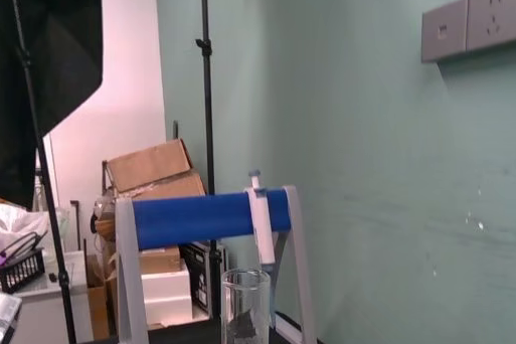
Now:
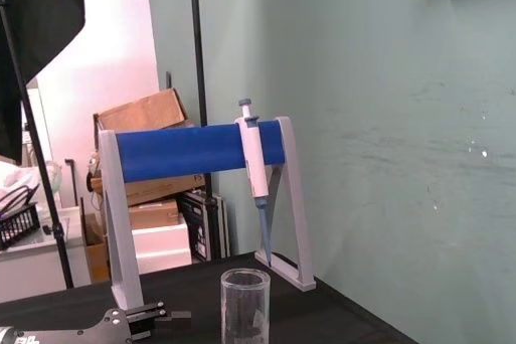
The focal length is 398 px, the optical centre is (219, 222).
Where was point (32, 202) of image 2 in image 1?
[39, 247]
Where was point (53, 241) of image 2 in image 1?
[58, 289]
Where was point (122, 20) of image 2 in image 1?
[133, 71]
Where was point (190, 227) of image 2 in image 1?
[191, 274]
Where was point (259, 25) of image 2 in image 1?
[265, 87]
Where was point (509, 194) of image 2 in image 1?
[505, 266]
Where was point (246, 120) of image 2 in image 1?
[256, 190]
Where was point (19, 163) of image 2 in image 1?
[29, 209]
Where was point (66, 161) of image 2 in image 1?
[72, 202]
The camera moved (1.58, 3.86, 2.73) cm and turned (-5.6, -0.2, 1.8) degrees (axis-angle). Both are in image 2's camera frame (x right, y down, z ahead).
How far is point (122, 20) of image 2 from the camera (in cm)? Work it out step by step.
Match in image 1: (133, 71)
Lens distortion: small
Corrected for the turn = (133, 71) rotated by (5.6, 0.2, -1.8) degrees = (125, 28)
Parallax in y = 28 - 20 = 8 px, too small to triangulate
Depth by eye ≈ 241.9 cm
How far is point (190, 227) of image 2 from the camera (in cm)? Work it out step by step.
Match in image 1: (191, 274)
Lens distortion: small
Corrected for the turn = (191, 274) rotated by (5.6, 0.2, -1.8) degrees = (194, 236)
Parallax in y = 236 - 227 = 9 px, too small to triangulate
Depth by eye ≈ 185.7 cm
